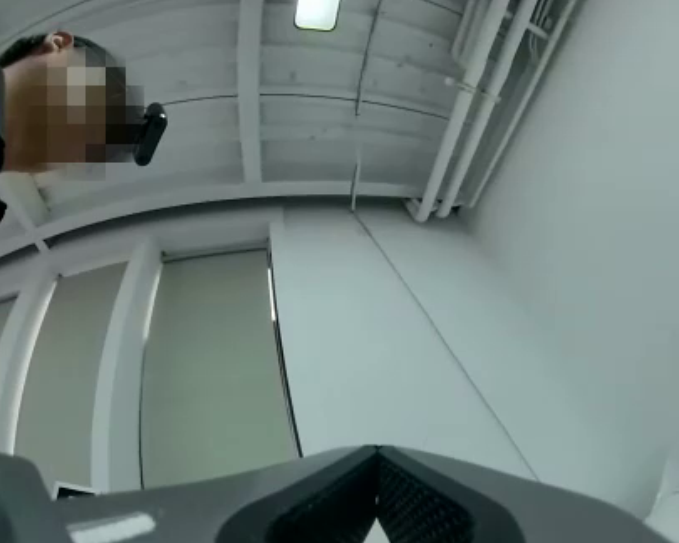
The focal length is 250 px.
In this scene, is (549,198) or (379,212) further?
(379,212)

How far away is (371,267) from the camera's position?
139.9 centimetres

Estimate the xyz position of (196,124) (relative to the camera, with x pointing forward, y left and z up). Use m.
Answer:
(1.383, 0.845, 0.882)

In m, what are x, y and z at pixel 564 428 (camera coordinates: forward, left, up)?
(0.753, -1.060, -0.705)

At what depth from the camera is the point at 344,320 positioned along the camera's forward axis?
1.124m

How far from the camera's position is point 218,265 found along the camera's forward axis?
157.4 centimetres

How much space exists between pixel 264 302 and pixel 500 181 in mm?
1735

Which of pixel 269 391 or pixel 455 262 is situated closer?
pixel 269 391

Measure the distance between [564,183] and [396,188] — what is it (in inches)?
42.02

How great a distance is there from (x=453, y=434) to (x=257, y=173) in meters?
1.696

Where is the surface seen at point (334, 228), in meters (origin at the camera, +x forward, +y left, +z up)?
(1.631, 0.034, 0.271)

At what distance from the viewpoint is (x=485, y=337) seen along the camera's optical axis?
1.114 metres

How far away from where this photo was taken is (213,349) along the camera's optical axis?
1179mm

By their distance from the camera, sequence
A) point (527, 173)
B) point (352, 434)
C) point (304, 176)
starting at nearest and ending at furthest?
point (352, 434) < point (527, 173) < point (304, 176)

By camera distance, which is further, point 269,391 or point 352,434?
point 269,391

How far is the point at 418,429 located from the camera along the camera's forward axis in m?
0.782

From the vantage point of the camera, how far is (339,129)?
159.9cm

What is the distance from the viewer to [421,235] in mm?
1692

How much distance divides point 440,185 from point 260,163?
3.849 feet

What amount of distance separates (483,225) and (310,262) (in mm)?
1296

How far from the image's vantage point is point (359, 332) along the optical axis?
3.557ft

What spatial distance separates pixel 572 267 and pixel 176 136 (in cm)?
236.3

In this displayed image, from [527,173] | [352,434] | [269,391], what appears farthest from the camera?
[527,173]
